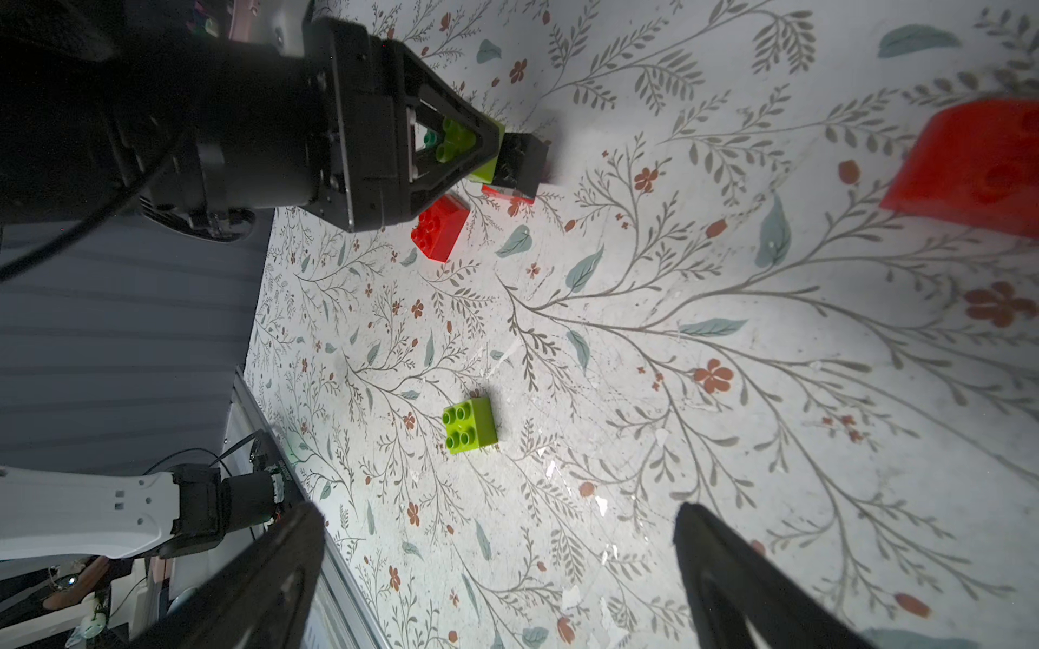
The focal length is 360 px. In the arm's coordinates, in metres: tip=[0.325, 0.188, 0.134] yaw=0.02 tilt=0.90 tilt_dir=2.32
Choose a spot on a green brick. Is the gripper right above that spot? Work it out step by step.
Green brick: at (471, 429)
Spot straight below the gripper: (660, 453)
Offset right in the image ≈ -0.123 m
Offset up in the image ≈ 0.003 m
Image right, in the arm's axes = (cos(yaw), sin(yaw)) = (cos(0.02), sin(0.02)) = (1.000, 0.020)
Image up, in the arm's axes = (-sin(yaw), cos(yaw)) = (-0.020, 1.000)
Move = offset right · image right + offset up · image up = -0.123 · (1.000, 0.020) + 0.003 · (-0.020, 1.000) = (-0.123, 0.001) m
New position = tip + move = (0.325, 0.188) + (-0.123, 0.001) = (0.202, 0.189) m
Distance to move = √((-0.123)² + 0.001²) = 0.123 m
Lined up (within 0.02 m)? 0.123 ≥ 0.02, so no
